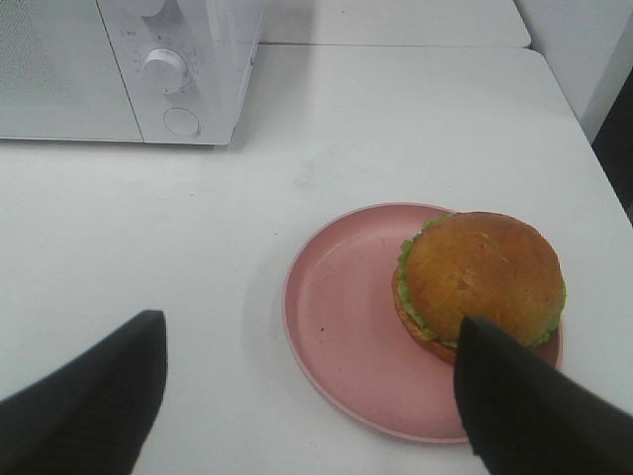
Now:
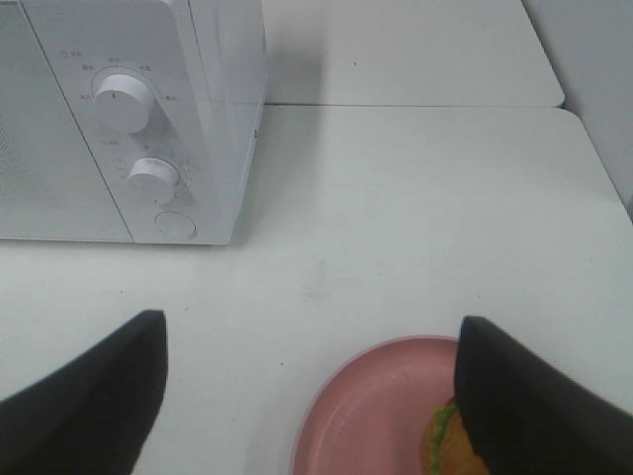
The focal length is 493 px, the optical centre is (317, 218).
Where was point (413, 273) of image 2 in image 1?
[391, 170]
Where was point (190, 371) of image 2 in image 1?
[195, 239]
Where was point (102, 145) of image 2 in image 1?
[121, 36]
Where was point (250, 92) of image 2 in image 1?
[248, 20]
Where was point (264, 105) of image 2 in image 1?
[260, 44]
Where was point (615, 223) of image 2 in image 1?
[570, 133]
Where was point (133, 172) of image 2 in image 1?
[146, 61]
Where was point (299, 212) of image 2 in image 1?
[291, 125]
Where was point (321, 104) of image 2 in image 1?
[312, 44]
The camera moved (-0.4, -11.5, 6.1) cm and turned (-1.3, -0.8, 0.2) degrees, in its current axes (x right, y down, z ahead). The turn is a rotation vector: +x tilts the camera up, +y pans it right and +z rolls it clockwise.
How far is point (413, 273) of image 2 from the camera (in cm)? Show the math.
In image 1: (391, 170)
Lens distortion: small
With the camera's turn undone = (391, 170) rotated by (1.3, 0.8, -0.2) degrees = (398, 158)
Parallax in y = 158 - 273 = -115 px
Pixels from centre = 158 - 218 = -60 px
Depth = (focal length * move down - pixels from centre * move ahead) / parallax = (493 * (-11.5) - (-60) * 6.1) / (-115) = (-5669.5 - (-366)) / (-115) = -5303.5 / (-115) = 46.1 cm
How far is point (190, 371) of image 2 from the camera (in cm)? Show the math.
In image 1: (195, 239)
Lens distortion: small
With the camera's turn undone = (195, 239) rotated by (1.3, 0.8, -0.2) degrees = (202, 228)
Parallax in y = 228 - 371 = -143 px
Pixels from centre = 228 - 218 = 10 px
Depth = (focal length * move down - pixels from centre * move ahead) / parallax = (493 * (-11.5) - 10 * 6.1) / (-143) = (-5669.5 - 61) / (-143) = -5730.5 / (-143) = 40.1 cm
